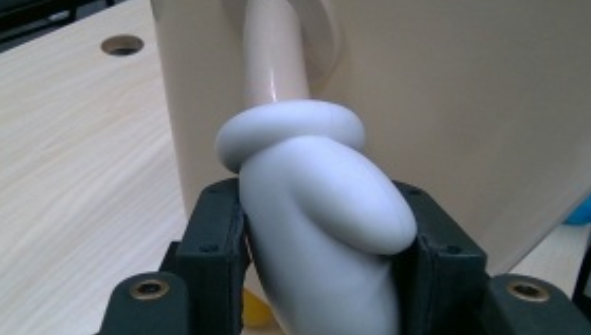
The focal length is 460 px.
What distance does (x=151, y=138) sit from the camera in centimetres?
42.9

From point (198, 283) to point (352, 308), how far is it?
0.097ft

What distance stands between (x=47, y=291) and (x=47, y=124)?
0.190 m

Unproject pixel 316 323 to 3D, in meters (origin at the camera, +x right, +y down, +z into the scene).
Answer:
(0.004, 0.030, 0.087)

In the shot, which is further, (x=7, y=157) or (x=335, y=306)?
(x=7, y=157)

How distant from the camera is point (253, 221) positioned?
9.5 centimetres

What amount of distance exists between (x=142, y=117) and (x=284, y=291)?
0.398m

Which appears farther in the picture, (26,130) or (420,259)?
(26,130)

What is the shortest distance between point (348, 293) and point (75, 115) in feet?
1.407

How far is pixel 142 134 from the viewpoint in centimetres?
43.3

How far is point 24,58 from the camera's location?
1.650ft

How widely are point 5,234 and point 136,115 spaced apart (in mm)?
169

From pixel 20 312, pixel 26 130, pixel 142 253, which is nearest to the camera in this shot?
pixel 20 312

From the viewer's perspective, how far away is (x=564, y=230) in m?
0.395

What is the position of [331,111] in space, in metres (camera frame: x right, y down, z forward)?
(0.007, -0.012, 0.099)

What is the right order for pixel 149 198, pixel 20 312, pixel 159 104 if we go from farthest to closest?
pixel 159 104
pixel 149 198
pixel 20 312

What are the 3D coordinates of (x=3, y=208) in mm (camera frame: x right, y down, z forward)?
(-233, 33, 350)

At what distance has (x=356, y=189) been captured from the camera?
85 millimetres

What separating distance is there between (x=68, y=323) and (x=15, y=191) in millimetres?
138

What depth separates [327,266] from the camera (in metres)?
0.086

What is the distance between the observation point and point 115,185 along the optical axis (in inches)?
15.08

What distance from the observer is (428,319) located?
8.1cm

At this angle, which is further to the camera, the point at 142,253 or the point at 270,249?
the point at 142,253
